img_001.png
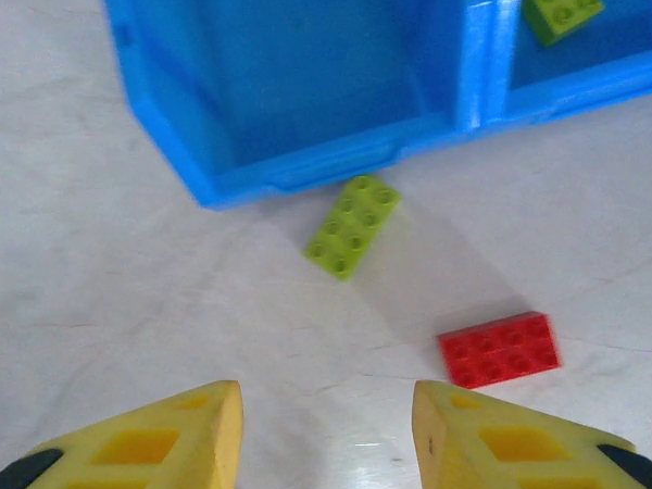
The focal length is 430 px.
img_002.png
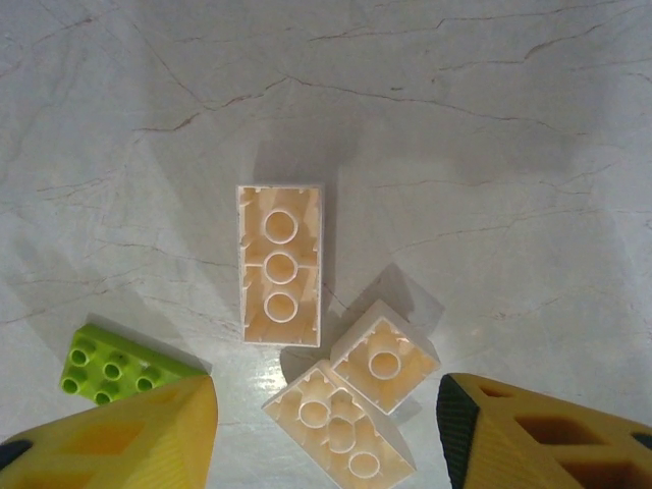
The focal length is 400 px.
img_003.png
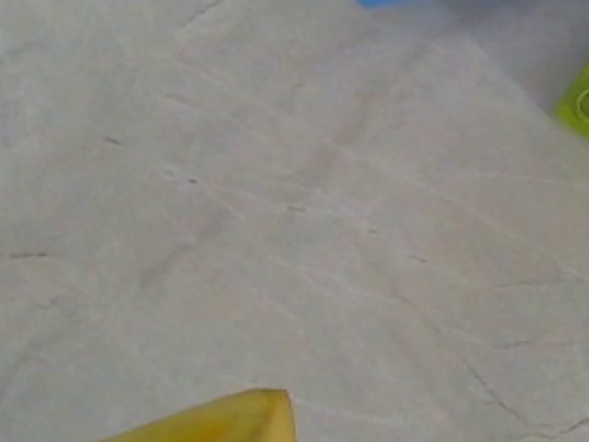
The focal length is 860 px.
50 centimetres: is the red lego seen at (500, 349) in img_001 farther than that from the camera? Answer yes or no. No
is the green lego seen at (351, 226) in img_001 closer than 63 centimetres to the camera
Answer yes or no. Yes
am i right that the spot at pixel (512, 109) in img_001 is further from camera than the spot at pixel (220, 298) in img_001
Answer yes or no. No
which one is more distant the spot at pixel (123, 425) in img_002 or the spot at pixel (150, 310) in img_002 The spot at pixel (150, 310) in img_002
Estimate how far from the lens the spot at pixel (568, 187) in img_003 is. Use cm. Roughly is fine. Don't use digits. Twenty-four centimetres
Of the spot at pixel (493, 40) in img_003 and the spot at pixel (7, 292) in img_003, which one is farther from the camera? The spot at pixel (7, 292) in img_003
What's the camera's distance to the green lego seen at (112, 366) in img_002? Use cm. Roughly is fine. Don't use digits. Eighteen centimetres
